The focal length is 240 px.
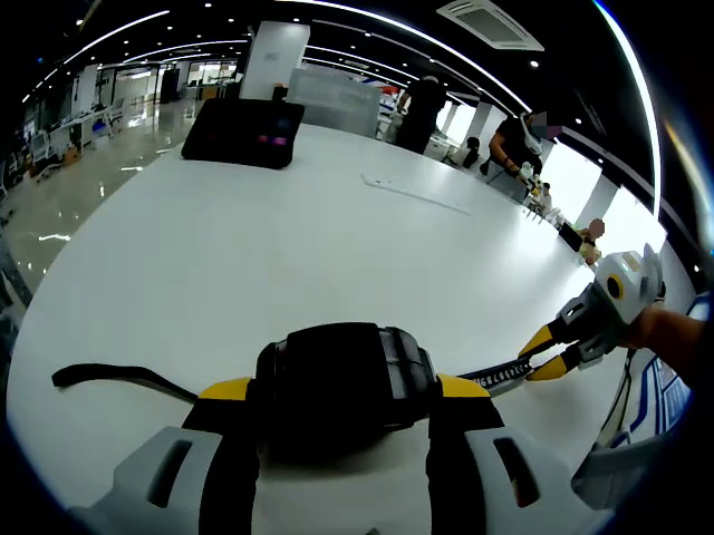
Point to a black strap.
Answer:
[112,371]

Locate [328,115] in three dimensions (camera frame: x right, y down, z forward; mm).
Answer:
(-107, -743, 940)

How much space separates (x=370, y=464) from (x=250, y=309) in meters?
0.147

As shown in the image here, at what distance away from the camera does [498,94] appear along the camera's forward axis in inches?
138.21

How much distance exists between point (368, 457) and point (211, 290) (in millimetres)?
178

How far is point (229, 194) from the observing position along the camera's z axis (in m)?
0.292

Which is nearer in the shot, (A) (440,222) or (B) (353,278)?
(B) (353,278)

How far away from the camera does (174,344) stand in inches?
5.16

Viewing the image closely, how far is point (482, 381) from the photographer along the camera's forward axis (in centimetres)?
17.0

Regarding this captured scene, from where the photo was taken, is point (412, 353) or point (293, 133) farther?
point (293, 133)

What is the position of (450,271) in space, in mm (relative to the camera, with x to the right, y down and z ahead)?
(138, -1, 309)

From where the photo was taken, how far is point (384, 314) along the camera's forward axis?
21.7 centimetres

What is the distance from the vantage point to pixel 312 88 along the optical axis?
839 millimetres

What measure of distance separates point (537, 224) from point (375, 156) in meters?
1.011

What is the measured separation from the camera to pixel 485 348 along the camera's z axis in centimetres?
22.1

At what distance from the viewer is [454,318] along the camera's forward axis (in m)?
0.242

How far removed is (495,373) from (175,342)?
0.274m

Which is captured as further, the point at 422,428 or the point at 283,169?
the point at 283,169

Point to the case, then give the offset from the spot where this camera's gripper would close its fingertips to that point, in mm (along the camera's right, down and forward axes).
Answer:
[340, 373], offset (-7, -23, -39)

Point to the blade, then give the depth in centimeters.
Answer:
[499, 378], 17.6 centimeters
